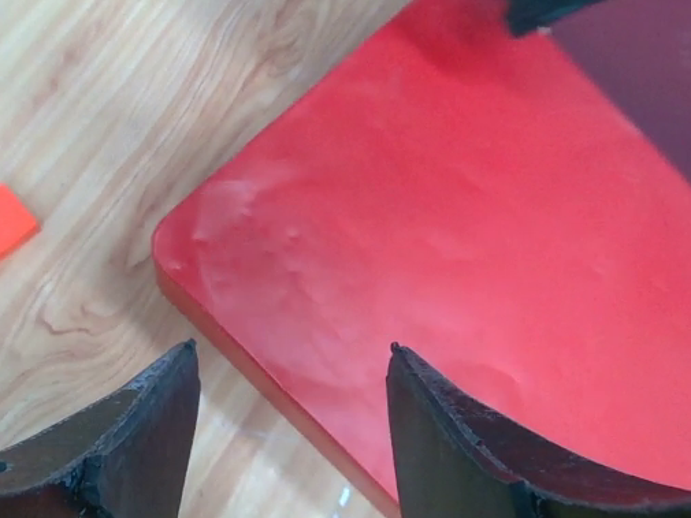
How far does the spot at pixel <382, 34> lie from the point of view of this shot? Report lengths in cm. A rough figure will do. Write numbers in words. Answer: twenty-six centimetres
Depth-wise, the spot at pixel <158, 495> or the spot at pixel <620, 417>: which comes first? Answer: the spot at pixel <158, 495>
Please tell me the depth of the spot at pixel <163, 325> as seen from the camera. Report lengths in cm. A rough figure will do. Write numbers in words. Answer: twenty-seven centimetres
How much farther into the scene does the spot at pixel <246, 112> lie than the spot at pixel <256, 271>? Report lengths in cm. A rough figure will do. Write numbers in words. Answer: eight centimetres
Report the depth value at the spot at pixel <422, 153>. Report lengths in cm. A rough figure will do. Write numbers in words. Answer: twenty-five centimetres
